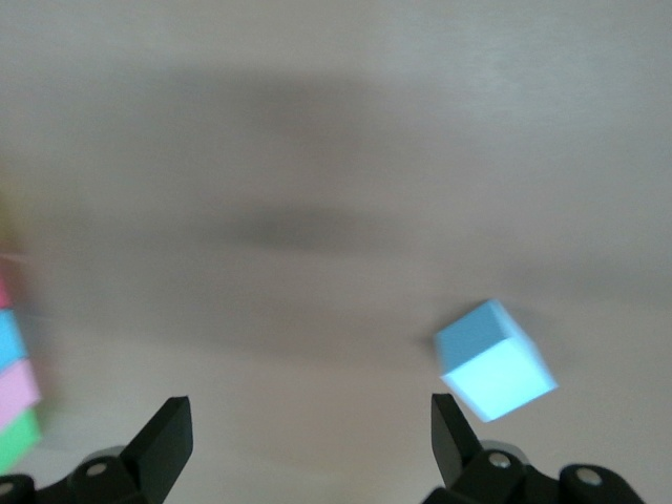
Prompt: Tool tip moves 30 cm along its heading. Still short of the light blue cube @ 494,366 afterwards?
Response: Nope.

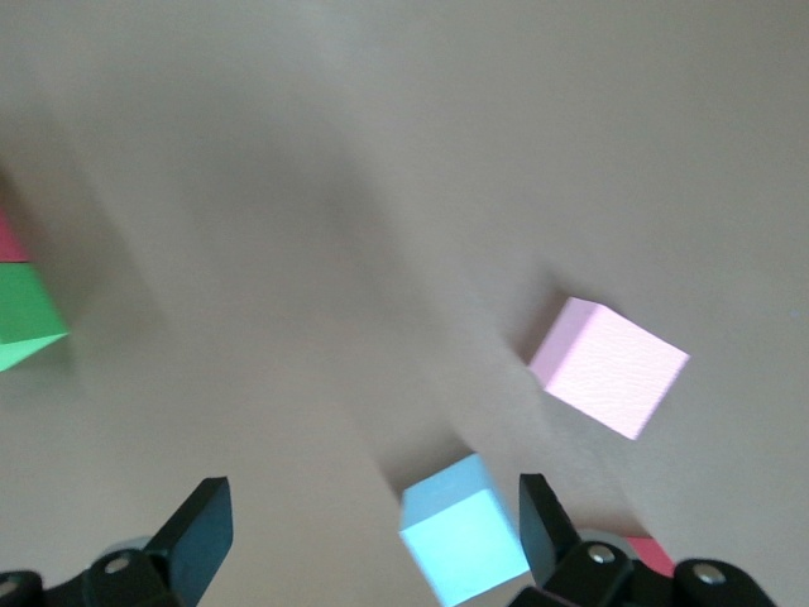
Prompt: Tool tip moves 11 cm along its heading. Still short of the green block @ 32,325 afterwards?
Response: Yep.

